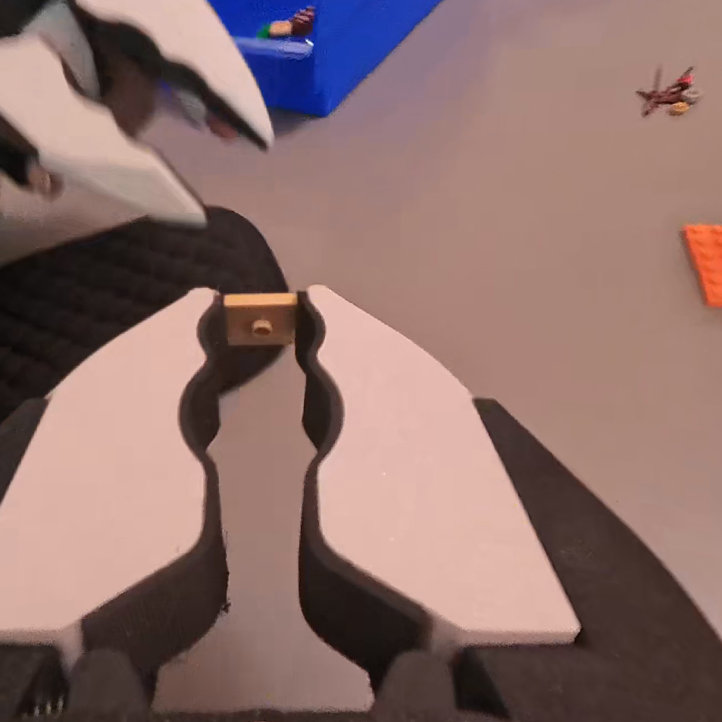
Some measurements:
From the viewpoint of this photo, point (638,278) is 29.0 centimeters away.
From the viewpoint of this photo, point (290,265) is 31.2 centimeters away.
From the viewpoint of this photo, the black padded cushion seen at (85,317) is 27.0 centimeters away.
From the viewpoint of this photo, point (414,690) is 6.1 centimeters away.
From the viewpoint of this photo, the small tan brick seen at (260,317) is 13.1 centimeters away.
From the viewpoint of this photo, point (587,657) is 6.7 centimeters away.
